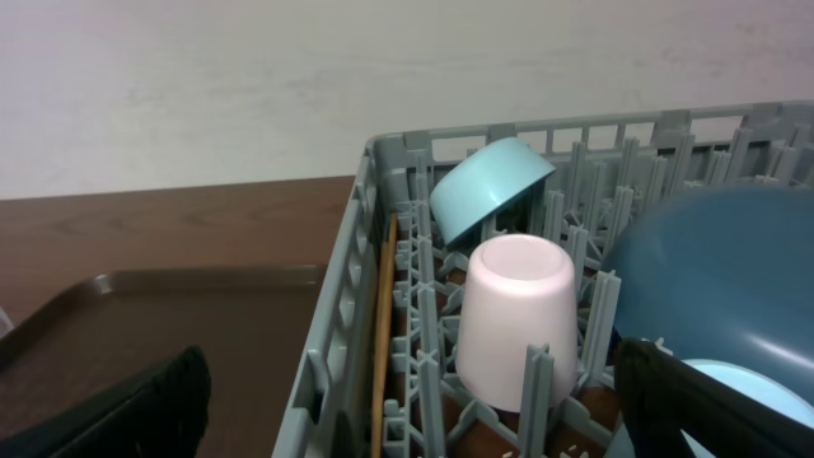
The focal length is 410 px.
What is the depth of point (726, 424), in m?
0.061
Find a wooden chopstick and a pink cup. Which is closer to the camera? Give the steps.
Wooden chopstick: pixel (384, 332), depth: about 30.4 cm
Pink cup: pixel (515, 319), depth: about 21.4 cm
Comparison: 21.4 < 30.4
Closer: pink cup
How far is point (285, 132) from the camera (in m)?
0.604
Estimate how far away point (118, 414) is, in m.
0.068
